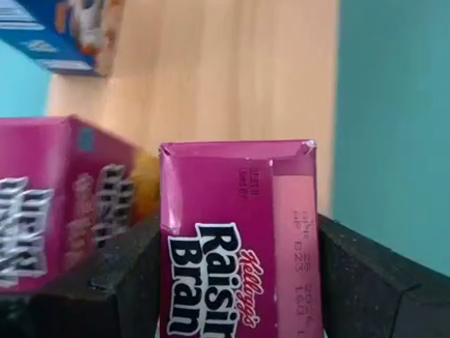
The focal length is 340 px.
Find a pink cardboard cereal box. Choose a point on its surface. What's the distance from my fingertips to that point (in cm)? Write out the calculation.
Where the fingertips would meet: pixel (235, 223), depth ≈ 11.0 cm
Pink cardboard cereal box: pixel (241, 299), depth ≈ 8.0 cm
Ahead = object depth - fingertip depth = 8.0 - 11.0 = -3.0 cm
Right of the fingertips ≈ -0.1 cm
Down from the fingertips ≈ 1.3 cm
Total distance = sqrt(ahead^2 + right^2 + down^2) = sqrt((-3.0)^2 + (-0.1)^2 + 1.3^2) = 3.3 cm
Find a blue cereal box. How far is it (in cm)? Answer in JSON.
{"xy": [52, 13], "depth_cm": 16.7}
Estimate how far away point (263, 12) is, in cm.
22.1
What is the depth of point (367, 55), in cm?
24.7
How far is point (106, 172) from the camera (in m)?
0.122
